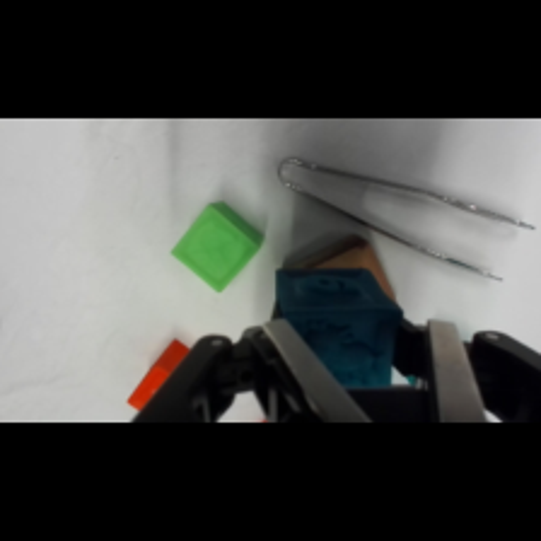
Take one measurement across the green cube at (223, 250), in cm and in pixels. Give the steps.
Real size ~ 5.2 cm
Endpoints: (194, 226), (243, 266)
Size in pixels = sqrt((243 - 194)**2 + (266 - 226)**2) = 63 px
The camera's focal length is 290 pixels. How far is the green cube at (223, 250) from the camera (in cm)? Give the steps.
Distance = focal length * real size / size in pixels = 290 * 5.2 / 63 = 23.9 cm
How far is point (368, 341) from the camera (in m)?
0.133
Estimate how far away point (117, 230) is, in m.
0.295
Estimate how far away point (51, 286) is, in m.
0.313
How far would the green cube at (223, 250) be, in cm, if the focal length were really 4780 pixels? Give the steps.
Distance = focal length * real size / size in pixels = 4780 * 5.2 / 63 = 394.5 cm
